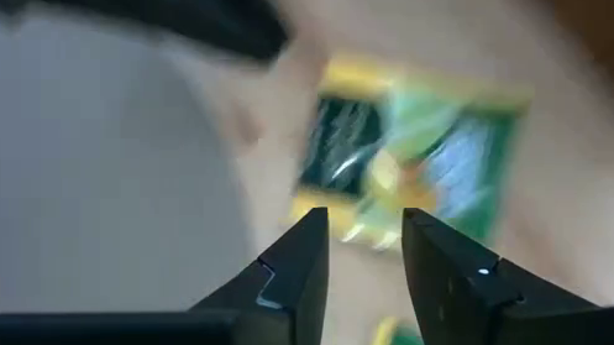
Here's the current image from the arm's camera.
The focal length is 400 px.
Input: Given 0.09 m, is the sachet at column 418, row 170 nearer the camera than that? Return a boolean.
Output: False
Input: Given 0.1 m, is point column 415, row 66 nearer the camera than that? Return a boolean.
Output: False
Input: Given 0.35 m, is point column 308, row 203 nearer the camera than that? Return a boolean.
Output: True
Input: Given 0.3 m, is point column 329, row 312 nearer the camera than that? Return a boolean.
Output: True
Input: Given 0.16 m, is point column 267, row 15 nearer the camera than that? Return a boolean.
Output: True
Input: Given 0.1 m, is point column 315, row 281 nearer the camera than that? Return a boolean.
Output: True
